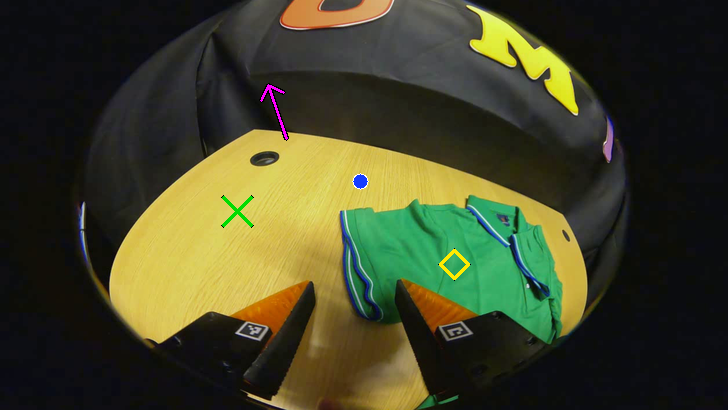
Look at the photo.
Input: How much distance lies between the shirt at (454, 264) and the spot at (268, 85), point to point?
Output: Approximately 508 mm.
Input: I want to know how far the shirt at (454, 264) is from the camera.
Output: Approximately 192 mm.
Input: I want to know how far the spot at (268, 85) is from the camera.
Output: Approximately 288 mm.
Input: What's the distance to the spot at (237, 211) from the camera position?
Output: Approximately 197 mm.
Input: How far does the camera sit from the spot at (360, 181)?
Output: Approximately 287 mm.
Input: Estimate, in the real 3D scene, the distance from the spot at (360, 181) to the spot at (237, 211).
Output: Approximately 186 mm.
